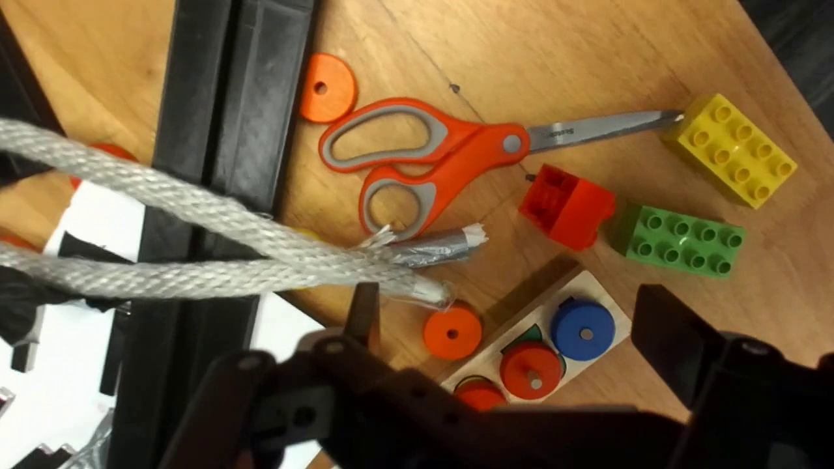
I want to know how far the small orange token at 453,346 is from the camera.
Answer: 295 mm
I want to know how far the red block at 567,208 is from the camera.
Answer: 222 mm
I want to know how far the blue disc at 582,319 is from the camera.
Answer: 278 mm
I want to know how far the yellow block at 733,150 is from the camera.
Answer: 257 mm
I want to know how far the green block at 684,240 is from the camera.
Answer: 270 mm
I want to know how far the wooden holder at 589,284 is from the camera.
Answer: 284 mm
